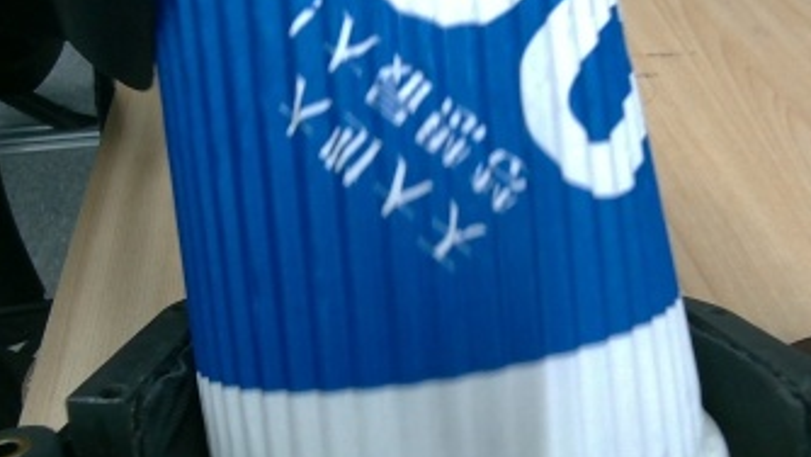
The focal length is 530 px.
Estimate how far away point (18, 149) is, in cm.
119.9
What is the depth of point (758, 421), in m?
0.066
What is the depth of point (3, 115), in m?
1.253
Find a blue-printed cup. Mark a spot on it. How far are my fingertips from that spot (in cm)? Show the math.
Where the fingertips would meet: pixel (433, 327), depth ≈ 11.2 cm
Blue-printed cup: pixel (462, 431), depth ≈ 5.5 cm
Forward = object depth − fingertip depth = 5.5 − 11.2 = -5.7 cm
Right of the fingertips ≈ -0.2 cm
Down from the fingertips ≈ 0.7 cm
Total distance = √(forward² + right² + down²) = √((-5.7)² + (-0.2)² + 0.7²) = 5.7 cm
